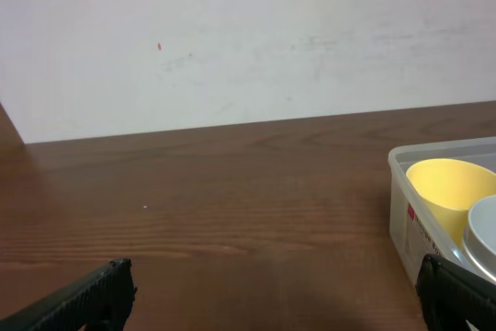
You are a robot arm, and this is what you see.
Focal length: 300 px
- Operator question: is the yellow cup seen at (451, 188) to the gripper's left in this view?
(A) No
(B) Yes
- A
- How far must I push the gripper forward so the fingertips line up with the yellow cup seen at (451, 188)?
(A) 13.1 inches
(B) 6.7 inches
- B
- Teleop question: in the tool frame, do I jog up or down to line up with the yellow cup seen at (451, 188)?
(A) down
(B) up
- A
